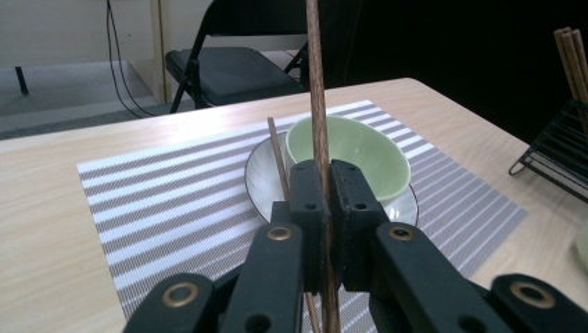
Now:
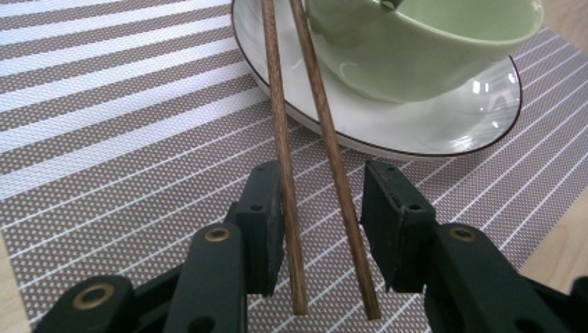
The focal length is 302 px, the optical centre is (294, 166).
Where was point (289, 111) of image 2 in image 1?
hidden
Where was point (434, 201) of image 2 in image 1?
hidden
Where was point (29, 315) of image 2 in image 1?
out of view
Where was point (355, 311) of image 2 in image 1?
out of view
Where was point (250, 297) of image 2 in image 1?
out of view
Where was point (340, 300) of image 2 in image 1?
out of view
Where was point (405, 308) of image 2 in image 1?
out of view
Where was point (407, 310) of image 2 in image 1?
out of view
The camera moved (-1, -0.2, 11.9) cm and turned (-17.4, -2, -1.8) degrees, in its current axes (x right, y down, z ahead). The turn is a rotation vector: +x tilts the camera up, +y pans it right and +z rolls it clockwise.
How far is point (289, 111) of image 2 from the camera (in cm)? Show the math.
Same point in image 1: hidden, so can't triangulate
Estimated depth: about 13.6 cm
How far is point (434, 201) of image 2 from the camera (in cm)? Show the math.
Same point in image 1: hidden, so can't triangulate
Estimated depth: about 16.5 cm
